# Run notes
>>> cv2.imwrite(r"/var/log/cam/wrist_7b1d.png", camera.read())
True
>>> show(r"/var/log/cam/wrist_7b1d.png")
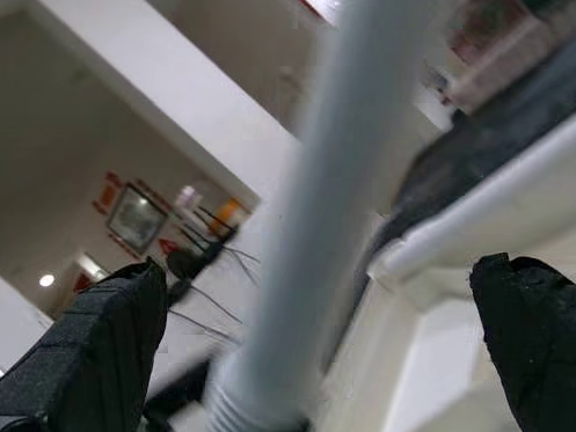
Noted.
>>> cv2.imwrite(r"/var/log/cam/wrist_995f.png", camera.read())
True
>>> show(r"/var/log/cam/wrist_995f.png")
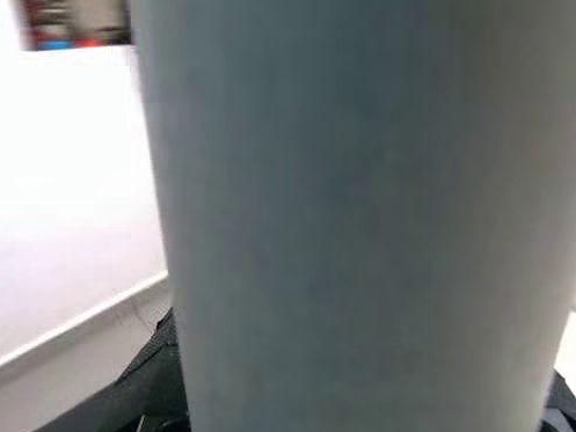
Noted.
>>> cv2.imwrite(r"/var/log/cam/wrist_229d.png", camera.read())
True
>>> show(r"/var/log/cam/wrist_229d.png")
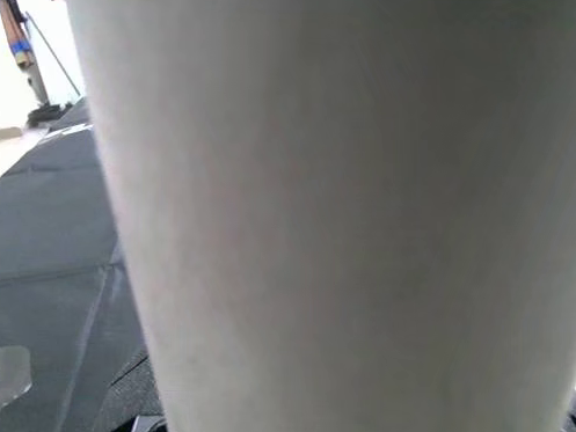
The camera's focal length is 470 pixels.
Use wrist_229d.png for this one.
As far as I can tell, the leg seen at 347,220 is 40mm from the camera.
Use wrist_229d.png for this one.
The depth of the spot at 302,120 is 38mm.
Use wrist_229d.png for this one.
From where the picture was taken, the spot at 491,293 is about 44mm away.
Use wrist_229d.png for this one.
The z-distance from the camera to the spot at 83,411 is 215mm.
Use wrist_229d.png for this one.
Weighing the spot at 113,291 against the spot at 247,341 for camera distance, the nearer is the spot at 247,341.
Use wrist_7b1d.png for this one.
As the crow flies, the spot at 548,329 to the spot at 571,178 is 271mm.
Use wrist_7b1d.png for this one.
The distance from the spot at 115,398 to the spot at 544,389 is 71mm.
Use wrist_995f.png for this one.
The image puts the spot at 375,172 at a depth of 42mm.
